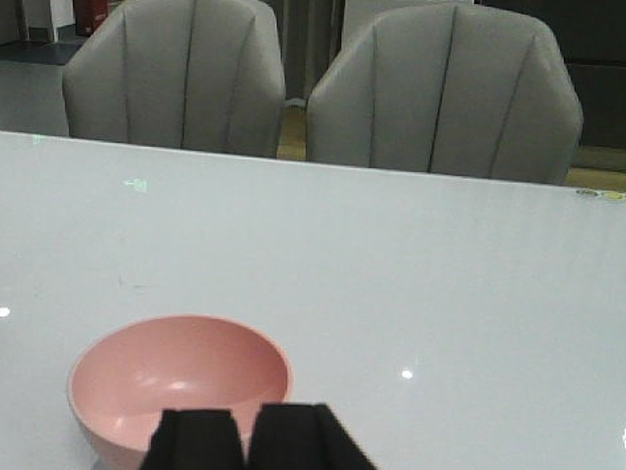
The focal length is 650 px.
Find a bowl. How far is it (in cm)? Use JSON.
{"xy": [183, 362], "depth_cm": 44.8}
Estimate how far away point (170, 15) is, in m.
1.314
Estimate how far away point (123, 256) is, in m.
0.655
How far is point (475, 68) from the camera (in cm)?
116.1
